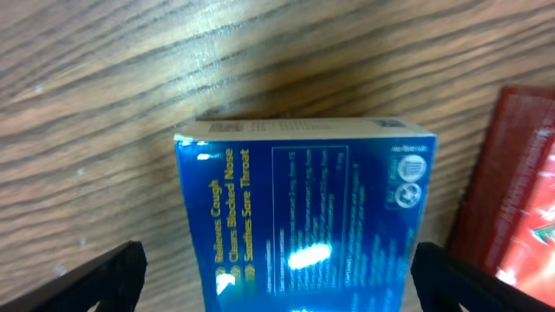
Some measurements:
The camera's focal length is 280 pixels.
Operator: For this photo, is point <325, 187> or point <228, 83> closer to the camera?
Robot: point <325, 187>
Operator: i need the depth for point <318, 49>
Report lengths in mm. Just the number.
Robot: 104
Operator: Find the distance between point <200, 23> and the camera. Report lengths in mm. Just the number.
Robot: 99
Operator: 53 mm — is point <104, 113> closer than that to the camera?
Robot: No
